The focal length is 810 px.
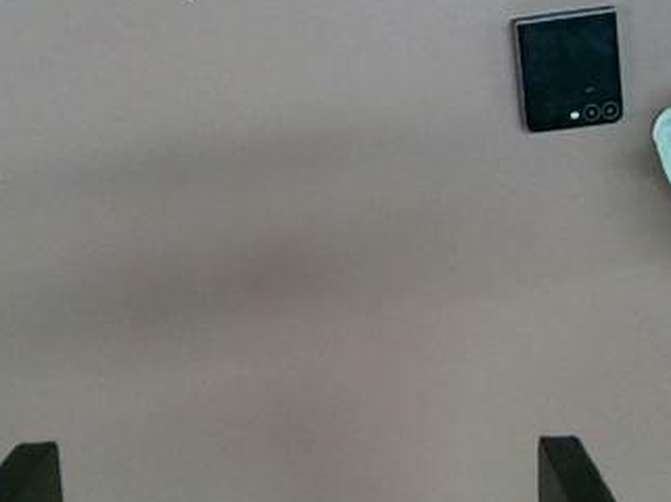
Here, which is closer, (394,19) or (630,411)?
(394,19)

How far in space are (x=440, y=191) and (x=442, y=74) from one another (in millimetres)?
88

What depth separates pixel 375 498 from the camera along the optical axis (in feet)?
2.266

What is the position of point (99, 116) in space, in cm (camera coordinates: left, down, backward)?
(17.9, -10.3, -60.9)

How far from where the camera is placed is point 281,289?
0.641 metres

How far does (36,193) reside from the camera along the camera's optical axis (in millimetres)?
632

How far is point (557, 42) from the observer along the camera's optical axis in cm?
55.7

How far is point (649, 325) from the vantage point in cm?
62.7

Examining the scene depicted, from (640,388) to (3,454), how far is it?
525mm

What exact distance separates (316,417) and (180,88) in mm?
283

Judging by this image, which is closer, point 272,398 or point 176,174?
point 176,174

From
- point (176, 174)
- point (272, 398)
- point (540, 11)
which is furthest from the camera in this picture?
point (272, 398)

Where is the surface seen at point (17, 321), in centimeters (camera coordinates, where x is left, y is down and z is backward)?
(25.6, 5.5, -66.6)

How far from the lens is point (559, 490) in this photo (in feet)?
0.456

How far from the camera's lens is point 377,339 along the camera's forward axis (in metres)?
0.647

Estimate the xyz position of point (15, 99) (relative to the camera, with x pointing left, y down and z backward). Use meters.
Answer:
(0.243, -0.115, -0.610)

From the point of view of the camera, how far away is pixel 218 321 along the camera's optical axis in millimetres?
653

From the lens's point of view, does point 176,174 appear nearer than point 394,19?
No

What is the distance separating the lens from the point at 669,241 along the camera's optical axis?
606mm

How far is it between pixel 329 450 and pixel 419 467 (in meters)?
0.074

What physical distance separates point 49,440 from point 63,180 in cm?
22.3

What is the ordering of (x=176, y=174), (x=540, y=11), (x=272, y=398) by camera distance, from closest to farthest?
1. (x=540, y=11)
2. (x=176, y=174)
3. (x=272, y=398)

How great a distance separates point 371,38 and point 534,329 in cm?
25.7
